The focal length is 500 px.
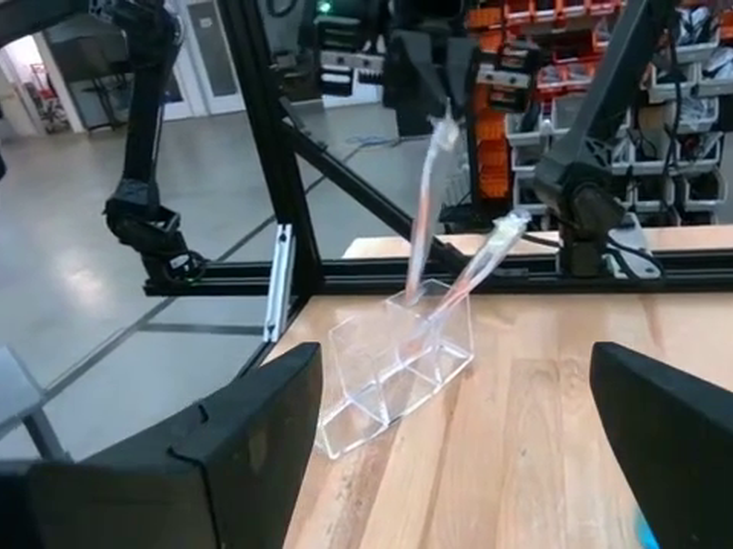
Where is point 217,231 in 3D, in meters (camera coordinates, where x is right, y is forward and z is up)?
(-0.976, 3.352, 0.289)

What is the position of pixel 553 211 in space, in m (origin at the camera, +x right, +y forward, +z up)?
(0.220, 0.557, 0.074)

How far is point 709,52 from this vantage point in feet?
5.392

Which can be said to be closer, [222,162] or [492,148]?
[492,148]

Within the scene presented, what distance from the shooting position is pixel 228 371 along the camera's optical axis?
205.1 cm

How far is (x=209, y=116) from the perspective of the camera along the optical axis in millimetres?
5906

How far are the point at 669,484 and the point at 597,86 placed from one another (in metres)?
0.533

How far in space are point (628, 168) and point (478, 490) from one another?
195.0 centimetres

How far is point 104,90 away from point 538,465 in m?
6.165

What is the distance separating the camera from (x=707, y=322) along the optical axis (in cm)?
47.8

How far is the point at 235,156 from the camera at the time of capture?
4.944m

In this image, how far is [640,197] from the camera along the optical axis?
2.018 meters

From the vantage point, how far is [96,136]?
18.537 feet

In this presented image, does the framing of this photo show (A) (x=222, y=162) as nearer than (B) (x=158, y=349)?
No

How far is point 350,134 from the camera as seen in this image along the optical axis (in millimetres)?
4626

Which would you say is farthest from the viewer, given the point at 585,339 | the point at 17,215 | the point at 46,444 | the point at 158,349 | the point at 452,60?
the point at 17,215

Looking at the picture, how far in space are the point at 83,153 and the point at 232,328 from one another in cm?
402.0
